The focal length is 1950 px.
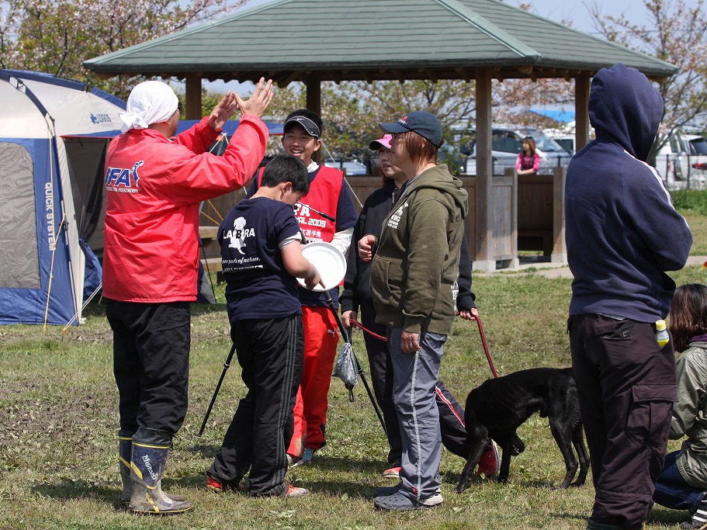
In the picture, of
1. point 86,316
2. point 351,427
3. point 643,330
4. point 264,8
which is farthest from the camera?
point 264,8

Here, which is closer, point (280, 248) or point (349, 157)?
point (280, 248)

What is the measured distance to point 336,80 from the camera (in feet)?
101

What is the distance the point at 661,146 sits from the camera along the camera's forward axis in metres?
51.7

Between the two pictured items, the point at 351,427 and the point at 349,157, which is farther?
the point at 349,157

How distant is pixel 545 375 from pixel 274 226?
183 centimetres

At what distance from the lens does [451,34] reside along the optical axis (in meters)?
27.4

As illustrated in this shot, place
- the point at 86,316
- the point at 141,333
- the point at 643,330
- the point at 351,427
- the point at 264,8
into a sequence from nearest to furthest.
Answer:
the point at 643,330 → the point at 141,333 → the point at 351,427 → the point at 86,316 → the point at 264,8

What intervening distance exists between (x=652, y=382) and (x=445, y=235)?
1.82 meters

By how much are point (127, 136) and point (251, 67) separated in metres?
18.4

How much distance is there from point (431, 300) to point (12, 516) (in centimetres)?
212

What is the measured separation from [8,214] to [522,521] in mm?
12243

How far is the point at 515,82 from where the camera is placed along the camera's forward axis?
177 ft

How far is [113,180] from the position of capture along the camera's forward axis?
29.2ft

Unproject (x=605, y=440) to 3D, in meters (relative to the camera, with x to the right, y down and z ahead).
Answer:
(0.97, 0.68, 7.50)

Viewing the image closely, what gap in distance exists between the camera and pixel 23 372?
15.4 m

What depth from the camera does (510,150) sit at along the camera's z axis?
53598 millimetres

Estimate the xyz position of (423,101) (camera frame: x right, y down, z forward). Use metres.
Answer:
(1.65, -3.86, 45.83)

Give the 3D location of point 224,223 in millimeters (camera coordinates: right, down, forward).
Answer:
(-628, -204, 9483)

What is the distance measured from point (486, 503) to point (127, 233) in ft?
7.43

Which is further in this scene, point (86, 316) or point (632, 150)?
point (86, 316)

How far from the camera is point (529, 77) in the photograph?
29.6 metres

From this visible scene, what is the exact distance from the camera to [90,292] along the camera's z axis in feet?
70.6
